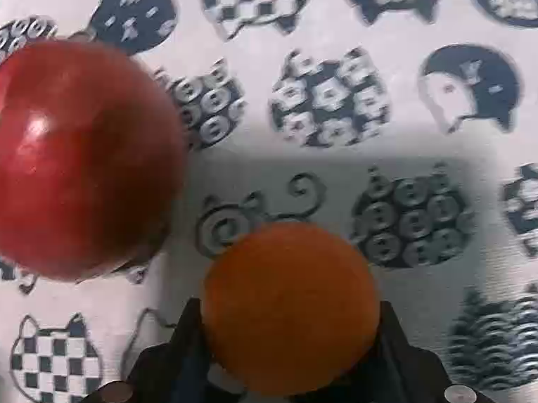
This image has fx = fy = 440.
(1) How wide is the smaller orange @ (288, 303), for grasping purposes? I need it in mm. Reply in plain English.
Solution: The physical width of the smaller orange @ (288, 303) comes out to 42 millimetres.
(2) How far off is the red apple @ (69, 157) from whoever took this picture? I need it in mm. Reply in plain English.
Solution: The red apple @ (69, 157) appears at a camera distance of 90 millimetres.
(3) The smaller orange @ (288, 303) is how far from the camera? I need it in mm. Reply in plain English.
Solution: The distance between the lens and the smaller orange @ (288, 303) is 93 millimetres.
